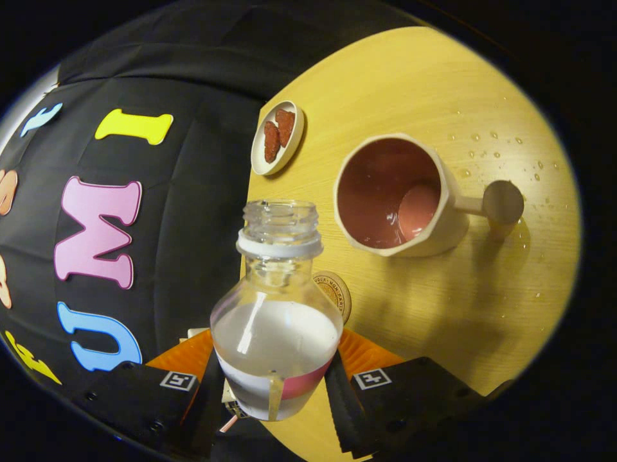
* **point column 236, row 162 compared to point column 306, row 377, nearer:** point column 306, row 377
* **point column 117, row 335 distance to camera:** 0.345 metres
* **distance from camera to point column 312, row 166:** 0.372 metres
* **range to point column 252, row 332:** 0.076 metres
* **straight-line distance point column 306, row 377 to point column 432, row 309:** 0.171 metres
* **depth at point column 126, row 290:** 0.405 metres
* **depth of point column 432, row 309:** 0.182 metres
